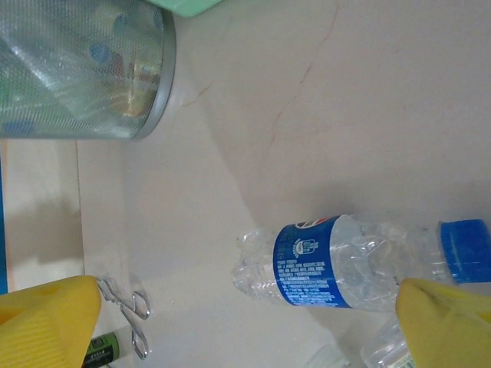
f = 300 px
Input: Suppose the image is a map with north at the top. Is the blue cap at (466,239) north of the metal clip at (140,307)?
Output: Yes
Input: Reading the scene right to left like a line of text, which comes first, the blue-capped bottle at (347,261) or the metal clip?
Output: The blue-capped bottle
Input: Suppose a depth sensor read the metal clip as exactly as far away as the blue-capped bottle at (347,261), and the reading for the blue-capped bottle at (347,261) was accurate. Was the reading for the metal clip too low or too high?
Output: Too low
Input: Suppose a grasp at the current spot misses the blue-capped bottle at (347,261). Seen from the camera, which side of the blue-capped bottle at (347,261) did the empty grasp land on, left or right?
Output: Left
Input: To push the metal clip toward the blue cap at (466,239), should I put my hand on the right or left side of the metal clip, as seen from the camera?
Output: Left
